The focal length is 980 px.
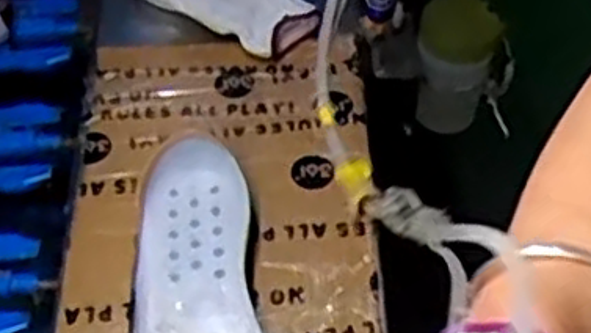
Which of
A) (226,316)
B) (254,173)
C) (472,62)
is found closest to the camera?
(226,316)

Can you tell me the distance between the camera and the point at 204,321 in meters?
0.678

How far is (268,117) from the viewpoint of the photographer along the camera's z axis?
802mm

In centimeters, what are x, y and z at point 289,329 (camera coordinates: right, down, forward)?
(-0.5, 11.3, 69.2)

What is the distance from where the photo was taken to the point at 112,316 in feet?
2.293

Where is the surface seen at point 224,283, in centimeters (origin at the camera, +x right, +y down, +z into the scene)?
(-5.0, 8.2, 69.2)

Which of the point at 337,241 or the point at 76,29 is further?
the point at 76,29

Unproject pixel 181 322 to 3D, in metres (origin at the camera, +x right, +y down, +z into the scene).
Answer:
(-0.079, 0.107, 0.679)

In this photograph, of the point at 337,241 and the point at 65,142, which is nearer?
the point at 337,241

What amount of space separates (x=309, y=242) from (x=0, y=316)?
0.239m

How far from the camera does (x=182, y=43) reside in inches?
33.94

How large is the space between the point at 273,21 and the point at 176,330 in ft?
0.930

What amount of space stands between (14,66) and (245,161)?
0.263 meters

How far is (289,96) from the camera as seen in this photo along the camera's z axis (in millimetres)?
813

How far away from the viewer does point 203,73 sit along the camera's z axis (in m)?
0.824

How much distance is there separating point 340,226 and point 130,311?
168mm

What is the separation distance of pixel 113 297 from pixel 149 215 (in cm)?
6.4

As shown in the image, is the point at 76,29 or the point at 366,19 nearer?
the point at 366,19

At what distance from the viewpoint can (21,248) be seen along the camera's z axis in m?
0.774

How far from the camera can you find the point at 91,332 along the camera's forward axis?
2.268 feet

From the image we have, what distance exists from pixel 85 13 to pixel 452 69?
1.167ft

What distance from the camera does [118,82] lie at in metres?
0.825

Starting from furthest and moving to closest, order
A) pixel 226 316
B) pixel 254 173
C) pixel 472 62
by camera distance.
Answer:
pixel 472 62 → pixel 254 173 → pixel 226 316
